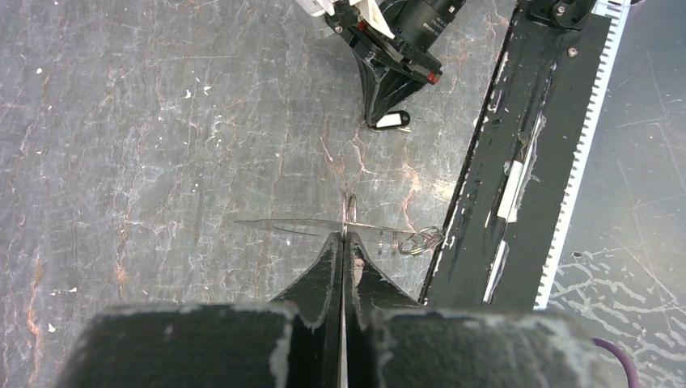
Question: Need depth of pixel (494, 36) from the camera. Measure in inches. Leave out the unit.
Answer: 17.2

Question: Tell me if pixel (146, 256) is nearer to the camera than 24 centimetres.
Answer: No

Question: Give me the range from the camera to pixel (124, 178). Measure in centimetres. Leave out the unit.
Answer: 42.2

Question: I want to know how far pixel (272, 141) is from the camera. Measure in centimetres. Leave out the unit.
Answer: 42.3

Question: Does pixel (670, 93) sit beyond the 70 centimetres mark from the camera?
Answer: No

